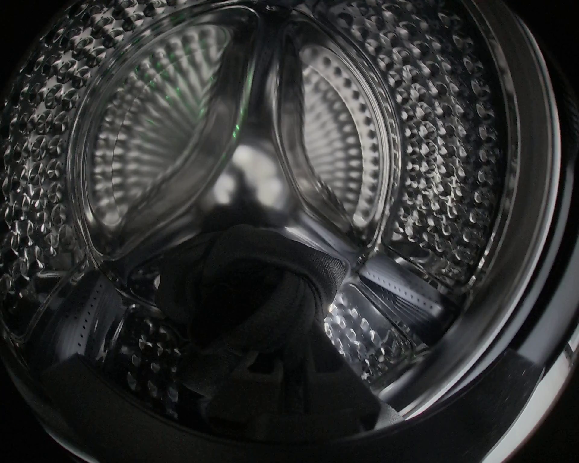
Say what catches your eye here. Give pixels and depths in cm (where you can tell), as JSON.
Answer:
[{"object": "drum", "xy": [253, 150], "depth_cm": 14.3}, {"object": "dark garment", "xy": [259, 290]}]

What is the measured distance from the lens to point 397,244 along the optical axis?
249 millimetres

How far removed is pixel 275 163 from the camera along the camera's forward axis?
0.510 ft

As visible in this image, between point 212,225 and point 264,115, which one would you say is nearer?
point 264,115

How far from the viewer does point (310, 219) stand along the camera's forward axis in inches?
7.96

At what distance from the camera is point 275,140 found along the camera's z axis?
145mm

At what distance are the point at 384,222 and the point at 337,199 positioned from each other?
120mm

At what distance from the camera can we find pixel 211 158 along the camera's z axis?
5.29 inches

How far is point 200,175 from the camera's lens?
0.452 feet

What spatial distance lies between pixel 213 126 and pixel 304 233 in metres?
0.164

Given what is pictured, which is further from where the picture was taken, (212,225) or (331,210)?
(331,210)

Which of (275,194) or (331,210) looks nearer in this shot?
(275,194)

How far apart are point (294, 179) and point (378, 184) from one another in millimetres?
167

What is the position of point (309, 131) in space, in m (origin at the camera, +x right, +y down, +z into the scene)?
(0.023, -0.116, 0.164)

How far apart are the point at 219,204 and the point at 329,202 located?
0.458ft

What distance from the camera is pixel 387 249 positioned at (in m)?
0.264

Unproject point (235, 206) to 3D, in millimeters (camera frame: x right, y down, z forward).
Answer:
(-57, -27, 160)

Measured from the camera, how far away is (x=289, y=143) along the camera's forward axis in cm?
15.3
